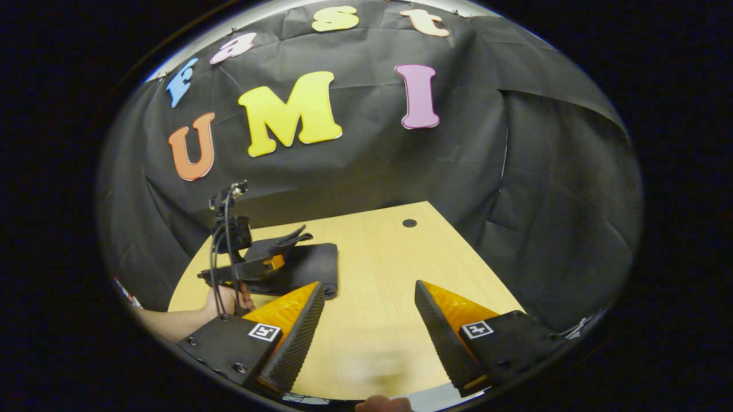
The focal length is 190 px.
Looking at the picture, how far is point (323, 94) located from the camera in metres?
0.536

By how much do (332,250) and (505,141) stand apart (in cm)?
102.8

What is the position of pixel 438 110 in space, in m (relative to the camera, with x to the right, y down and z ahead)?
(0.300, -0.474, 0.622)

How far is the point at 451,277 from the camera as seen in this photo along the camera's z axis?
420 millimetres

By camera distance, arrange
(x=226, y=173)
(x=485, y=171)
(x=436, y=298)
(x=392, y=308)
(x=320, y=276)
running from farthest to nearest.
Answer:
(x=485, y=171) → (x=226, y=173) → (x=320, y=276) → (x=392, y=308) → (x=436, y=298)

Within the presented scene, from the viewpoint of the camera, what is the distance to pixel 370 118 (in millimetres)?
603

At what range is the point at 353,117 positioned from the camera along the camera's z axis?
592mm

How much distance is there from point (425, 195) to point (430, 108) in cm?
44.2

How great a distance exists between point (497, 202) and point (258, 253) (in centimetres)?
116.5

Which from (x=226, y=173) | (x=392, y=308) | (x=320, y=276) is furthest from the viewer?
(x=226, y=173)

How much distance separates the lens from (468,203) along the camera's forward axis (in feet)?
2.756

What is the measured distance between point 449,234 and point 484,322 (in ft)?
1.872

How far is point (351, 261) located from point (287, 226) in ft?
1.330

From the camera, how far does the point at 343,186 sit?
71.9 centimetres

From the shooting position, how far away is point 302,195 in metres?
0.709

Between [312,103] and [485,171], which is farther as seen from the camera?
[485,171]

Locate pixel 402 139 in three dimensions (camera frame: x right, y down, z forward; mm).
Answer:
(139, -315, 660)

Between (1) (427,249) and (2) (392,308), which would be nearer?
(2) (392,308)

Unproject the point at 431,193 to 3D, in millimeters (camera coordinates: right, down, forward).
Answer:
(295, -90, 797)

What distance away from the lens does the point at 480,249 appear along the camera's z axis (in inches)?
39.47

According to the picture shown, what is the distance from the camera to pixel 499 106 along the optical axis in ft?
2.031

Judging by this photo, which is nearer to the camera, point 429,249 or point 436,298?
point 436,298

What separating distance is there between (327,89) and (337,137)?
223mm
